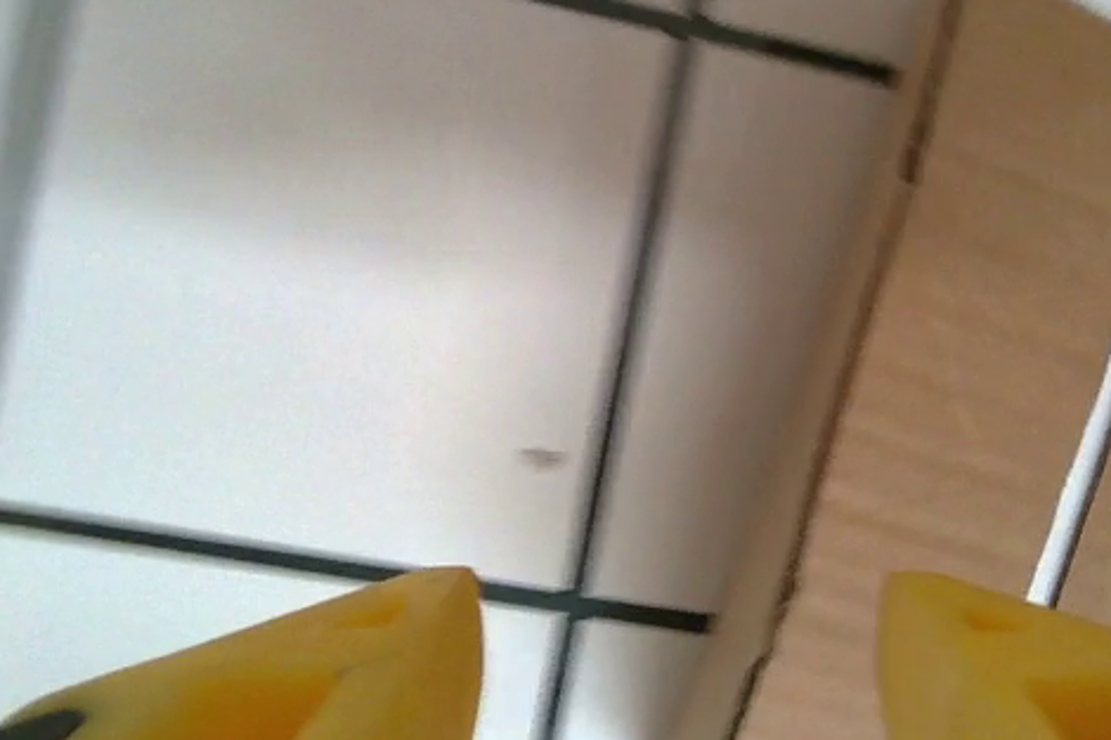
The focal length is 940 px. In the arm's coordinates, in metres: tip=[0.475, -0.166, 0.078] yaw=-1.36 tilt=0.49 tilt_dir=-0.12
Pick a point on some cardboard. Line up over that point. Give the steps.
Cardboard: pixel (1102, 185)
Where the gripper would land: (608, 475)
Error right in the picture ≈ 0.091 m
Error up in the picture ≈ 0.050 m
Picture right, in the arm's axes = (cos(yaw), sin(yaw)) = (cos(-1.36), sin(-1.36)) = (0.209, -0.978)
Picture up, in the arm's axes = (-sin(yaw), cos(yaw)) = (0.978, 0.209)
Move = error right × picture right + error up × picture up = 0.091 × (0.209, -0.978) + 0.050 × (0.978, 0.209) = (0.068, -0.079) m
Goal = tip + move = (0.475, -0.166) + (0.068, -0.079) = (0.543, -0.245) m
Distance to move = √(0.068² + (-0.079)²) = 0.104 m
Lined up to begin with (within 0.02 m)? 0.104 ≥ 0.02, so no
